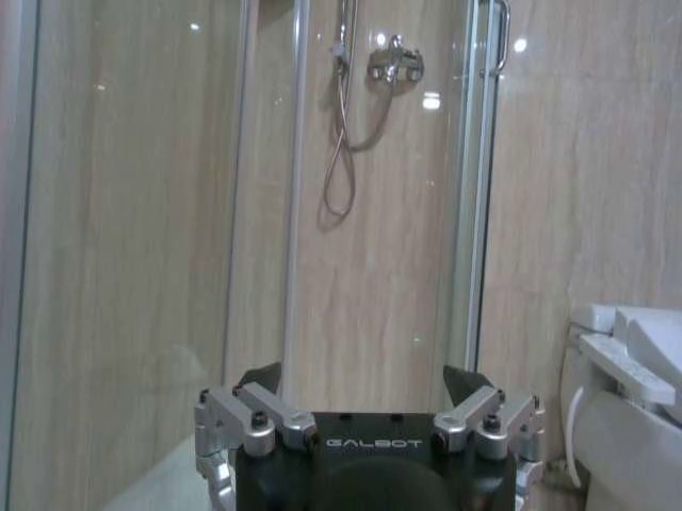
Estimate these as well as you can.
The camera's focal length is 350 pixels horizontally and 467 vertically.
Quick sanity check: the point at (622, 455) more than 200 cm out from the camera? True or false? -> False
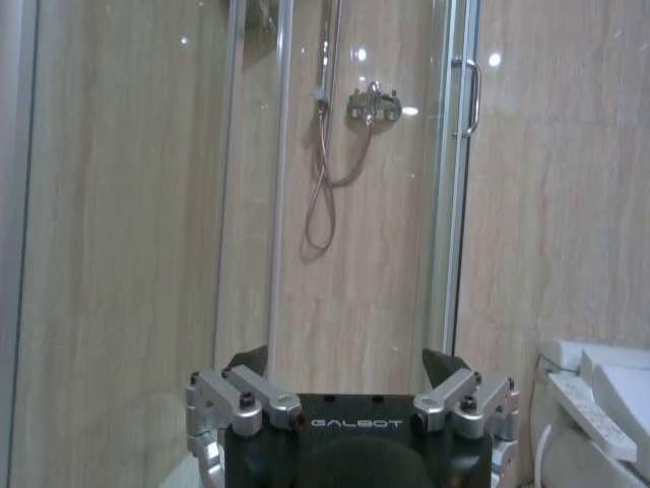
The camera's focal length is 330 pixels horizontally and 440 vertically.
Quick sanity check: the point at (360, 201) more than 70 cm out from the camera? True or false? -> True
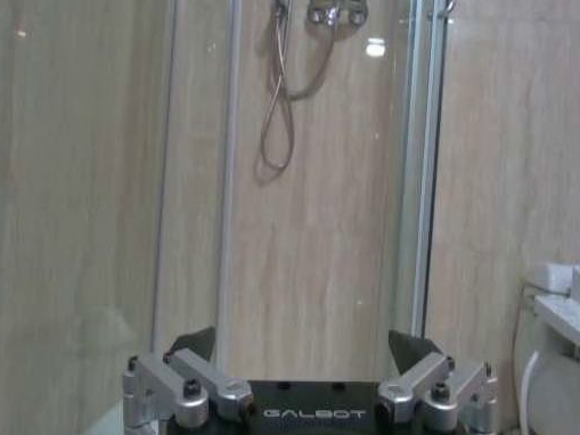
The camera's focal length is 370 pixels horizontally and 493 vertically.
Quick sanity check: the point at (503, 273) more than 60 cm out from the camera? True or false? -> True
